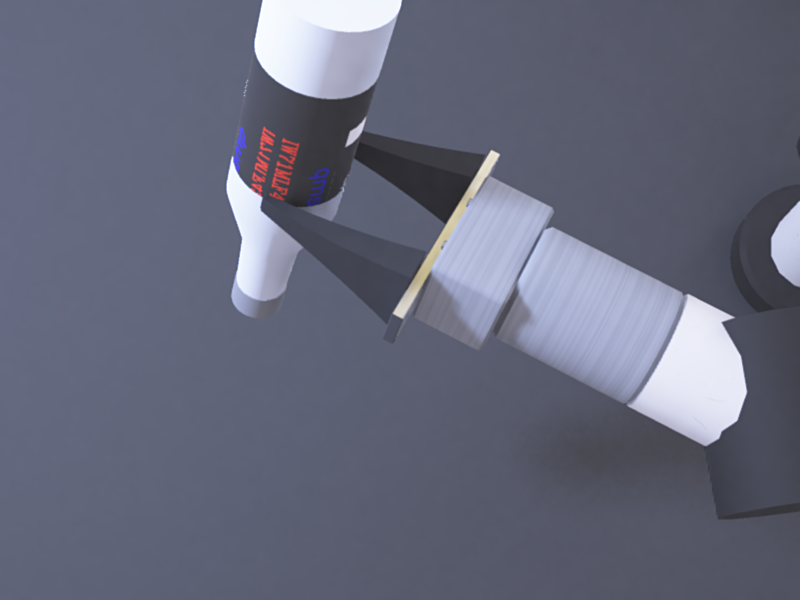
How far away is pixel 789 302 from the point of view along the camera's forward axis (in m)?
0.924

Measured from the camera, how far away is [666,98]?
100.5cm

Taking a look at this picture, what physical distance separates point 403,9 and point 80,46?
0.882 feet

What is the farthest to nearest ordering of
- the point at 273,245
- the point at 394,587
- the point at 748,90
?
1. the point at 748,90
2. the point at 394,587
3. the point at 273,245

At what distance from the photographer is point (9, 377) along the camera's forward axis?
3.102 ft

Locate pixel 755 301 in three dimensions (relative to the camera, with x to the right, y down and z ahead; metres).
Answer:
(0.272, 0.001, 0.943)

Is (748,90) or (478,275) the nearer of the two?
(478,275)

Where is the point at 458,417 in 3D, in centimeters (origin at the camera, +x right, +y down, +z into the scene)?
(4.5, 8.9, 93.7)

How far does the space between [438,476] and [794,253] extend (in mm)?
308

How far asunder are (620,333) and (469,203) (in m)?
0.102

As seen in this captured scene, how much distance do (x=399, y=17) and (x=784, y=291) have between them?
382 mm

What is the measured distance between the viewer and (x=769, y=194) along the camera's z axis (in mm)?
950

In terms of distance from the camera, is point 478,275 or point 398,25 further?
point 398,25

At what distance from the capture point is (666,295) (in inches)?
23.56

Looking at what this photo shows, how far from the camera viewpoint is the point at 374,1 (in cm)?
54.5

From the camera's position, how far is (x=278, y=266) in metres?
0.676

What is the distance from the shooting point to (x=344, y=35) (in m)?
0.530
